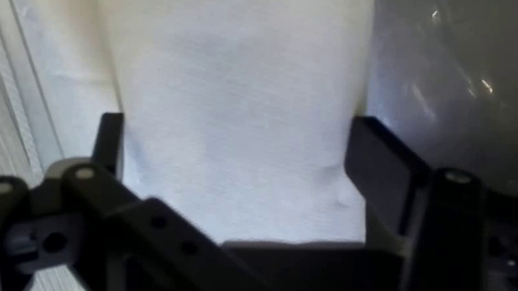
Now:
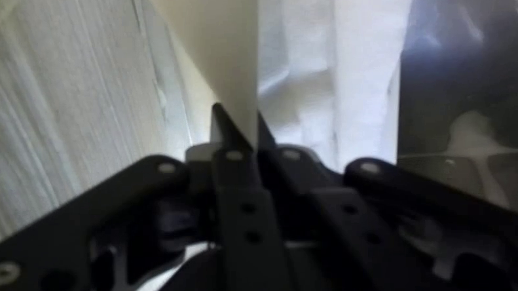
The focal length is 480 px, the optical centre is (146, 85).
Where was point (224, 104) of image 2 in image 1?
moved
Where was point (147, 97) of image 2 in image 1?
hidden
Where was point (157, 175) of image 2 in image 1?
on the gripper
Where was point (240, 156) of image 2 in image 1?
on the gripper
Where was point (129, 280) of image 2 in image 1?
on the gripper
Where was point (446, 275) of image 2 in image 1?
on the gripper
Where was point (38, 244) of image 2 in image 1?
on the gripper
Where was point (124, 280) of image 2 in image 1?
on the gripper
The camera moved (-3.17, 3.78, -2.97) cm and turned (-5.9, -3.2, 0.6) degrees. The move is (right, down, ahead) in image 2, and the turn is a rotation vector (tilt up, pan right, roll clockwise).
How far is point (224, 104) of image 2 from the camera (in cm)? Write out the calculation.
In image 1: it moved, so can't triangulate
Estimated depth ≈ 14.6 cm
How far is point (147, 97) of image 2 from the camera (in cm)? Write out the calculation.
In image 1: hidden, so can't triangulate
Estimated depth ≈ 22.9 cm
